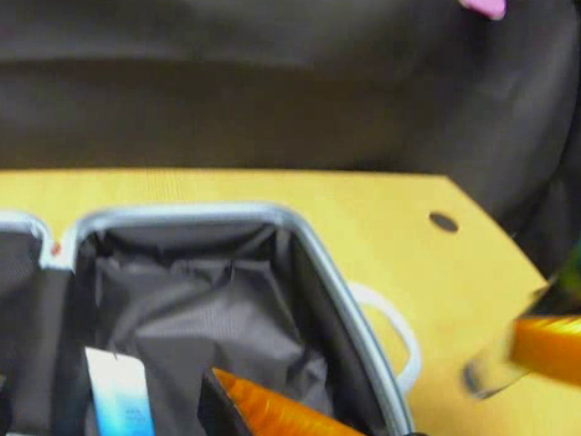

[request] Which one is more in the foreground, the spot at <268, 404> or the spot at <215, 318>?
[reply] spot at <268, 404>
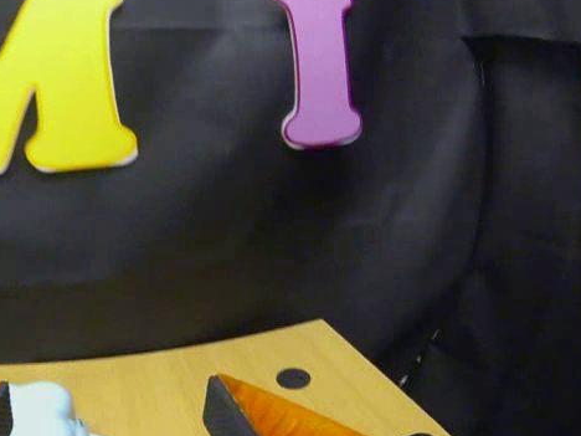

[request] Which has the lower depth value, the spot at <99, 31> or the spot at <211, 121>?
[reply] spot at <99, 31>
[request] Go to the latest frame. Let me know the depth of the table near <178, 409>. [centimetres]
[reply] 49.8
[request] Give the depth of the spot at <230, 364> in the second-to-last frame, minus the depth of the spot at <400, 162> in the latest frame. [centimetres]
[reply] -38.2
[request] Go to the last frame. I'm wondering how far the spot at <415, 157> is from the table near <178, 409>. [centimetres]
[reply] 59.4
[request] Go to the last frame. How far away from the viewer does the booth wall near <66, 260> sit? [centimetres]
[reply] 44.1
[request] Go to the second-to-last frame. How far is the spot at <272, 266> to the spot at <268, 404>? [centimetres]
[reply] 26.6
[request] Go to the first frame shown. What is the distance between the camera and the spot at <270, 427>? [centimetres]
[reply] 10.7
